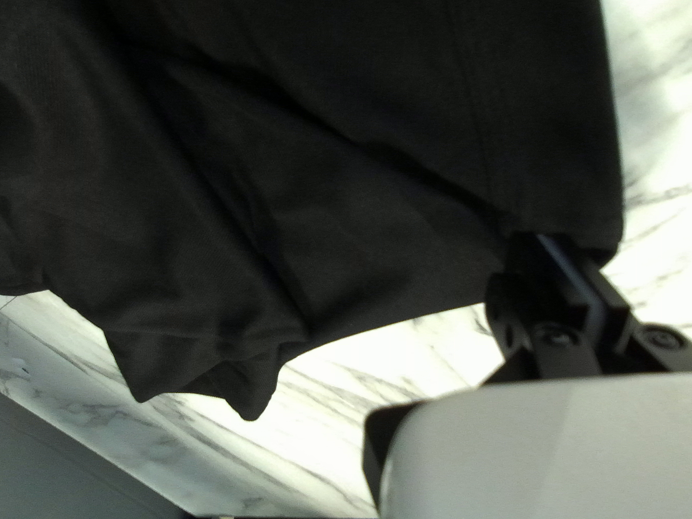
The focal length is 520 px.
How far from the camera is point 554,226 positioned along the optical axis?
0.17 meters

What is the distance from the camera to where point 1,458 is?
472mm

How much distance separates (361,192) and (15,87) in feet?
0.36

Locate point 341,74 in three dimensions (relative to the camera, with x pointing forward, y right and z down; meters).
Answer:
(0.153, -0.001, -0.054)

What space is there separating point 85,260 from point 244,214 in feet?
0.29

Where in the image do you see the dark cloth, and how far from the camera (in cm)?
(359,192), 17.3 cm

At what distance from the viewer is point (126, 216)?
203 mm

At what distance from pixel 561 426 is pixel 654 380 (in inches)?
0.75

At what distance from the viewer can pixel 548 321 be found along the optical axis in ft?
0.39

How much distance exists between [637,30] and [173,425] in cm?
39.0

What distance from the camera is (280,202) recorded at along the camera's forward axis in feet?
0.62

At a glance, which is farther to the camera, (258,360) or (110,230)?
(258,360)

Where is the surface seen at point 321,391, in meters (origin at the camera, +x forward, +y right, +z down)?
(0.297, -0.014, 0.076)

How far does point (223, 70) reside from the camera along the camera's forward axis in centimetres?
16.4

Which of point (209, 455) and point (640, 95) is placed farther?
point (209, 455)

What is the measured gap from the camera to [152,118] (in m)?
0.17

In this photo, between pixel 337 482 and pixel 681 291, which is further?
pixel 337 482

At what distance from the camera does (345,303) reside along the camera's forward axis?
215mm
